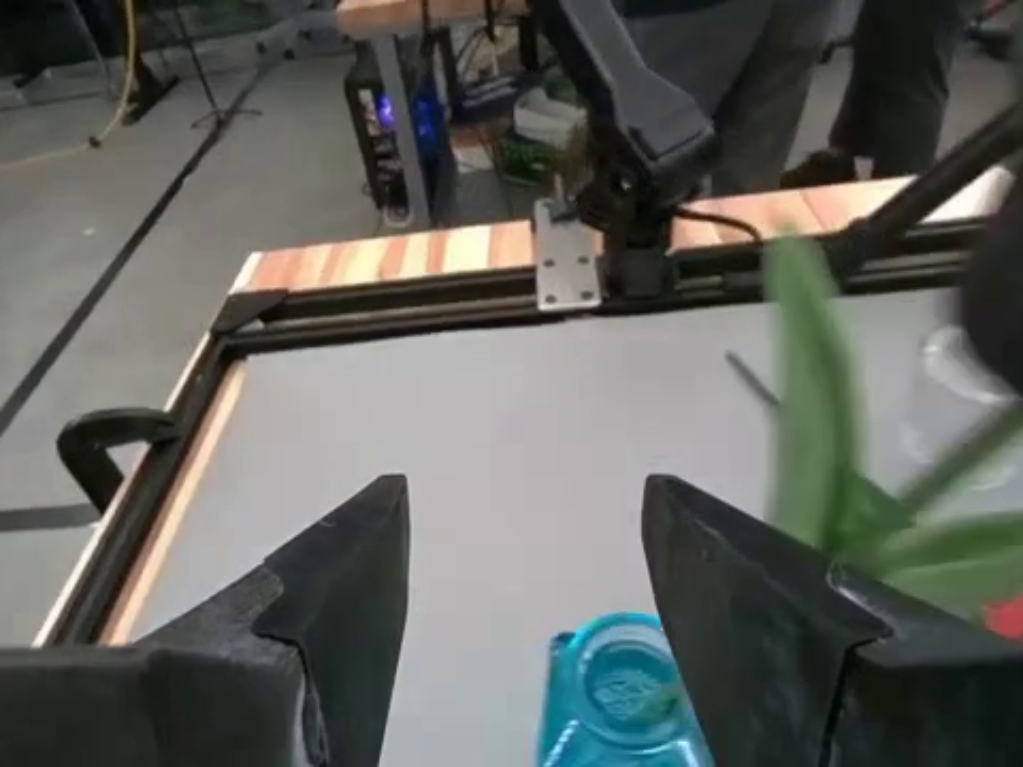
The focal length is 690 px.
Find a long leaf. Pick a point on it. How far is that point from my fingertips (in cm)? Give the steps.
Where the fingertips would meet: at (527, 511), depth: about 11.0 cm
Long leaf: at (964, 563), depth: about 10.9 cm
Forward = object depth - fingertip depth = 10.9 - 11.0 = -0.1 cm
Right of the fingertips: about 7.0 cm
Down from the fingertips: about 0.9 cm
Total distance = sqrt(forward^2 + right^2 + down^2) = sqrt((-0.1)^2 + 7.0^2 + 0.9^2) = 7.1 cm
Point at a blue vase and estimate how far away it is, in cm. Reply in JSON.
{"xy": [619, 721], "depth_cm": 21.8}
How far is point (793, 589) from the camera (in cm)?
6.8
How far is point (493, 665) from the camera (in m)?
0.37
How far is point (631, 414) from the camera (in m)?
0.48
